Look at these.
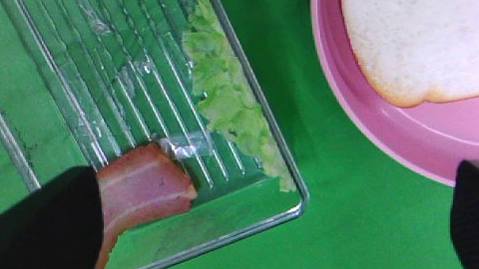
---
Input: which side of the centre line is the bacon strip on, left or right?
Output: left
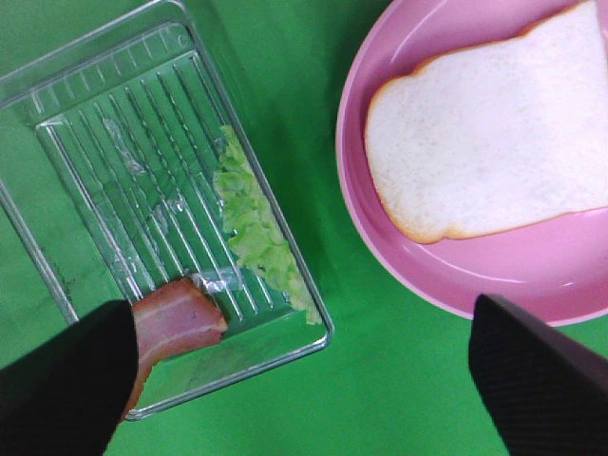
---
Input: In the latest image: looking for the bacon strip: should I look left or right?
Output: left
